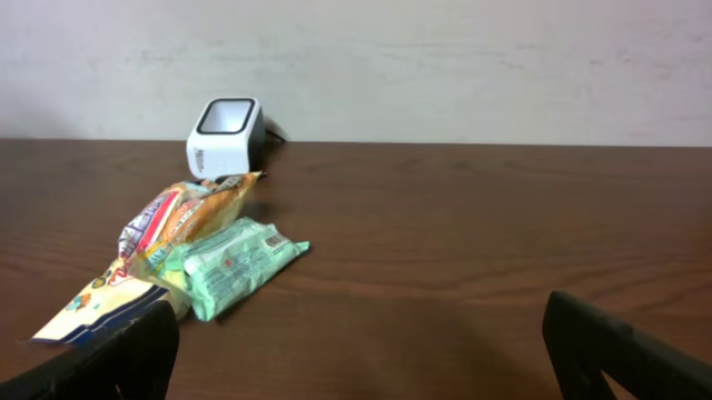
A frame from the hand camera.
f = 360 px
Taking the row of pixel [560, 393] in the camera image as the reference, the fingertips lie above it.
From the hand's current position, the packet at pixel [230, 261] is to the left.
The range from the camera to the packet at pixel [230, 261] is 31.3cm.
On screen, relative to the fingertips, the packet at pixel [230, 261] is higher.
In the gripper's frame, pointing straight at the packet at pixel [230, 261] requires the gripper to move down.
